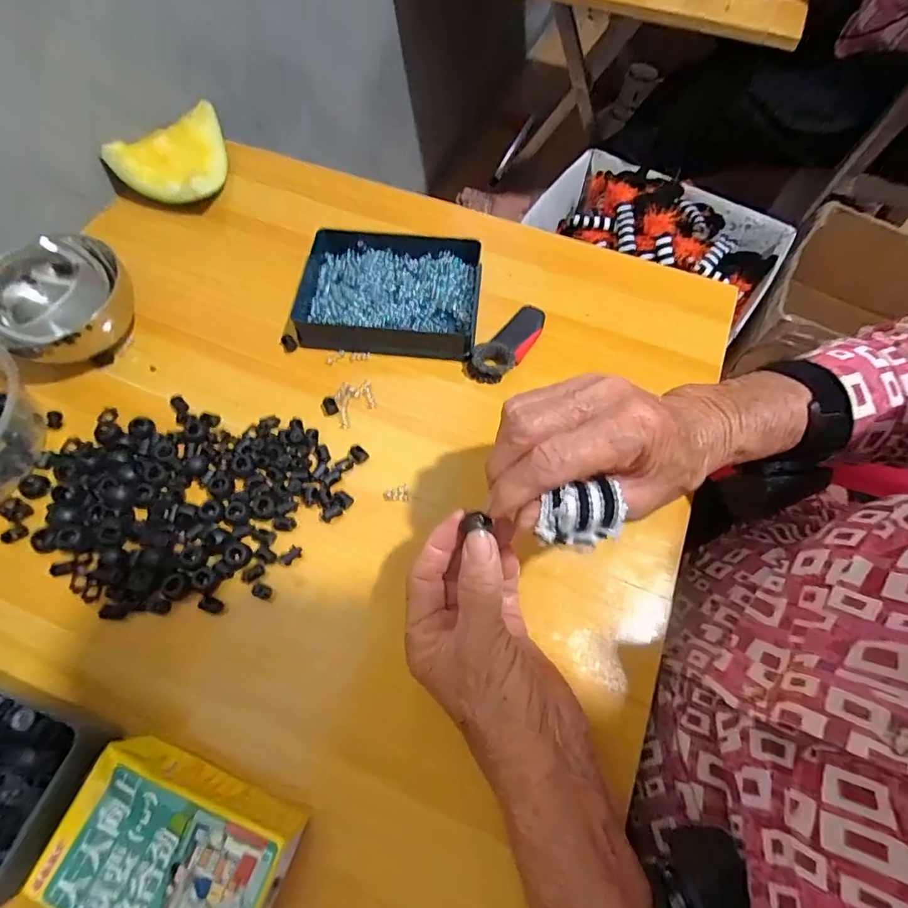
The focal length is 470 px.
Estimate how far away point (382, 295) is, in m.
0.391
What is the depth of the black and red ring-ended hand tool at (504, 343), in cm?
39.0
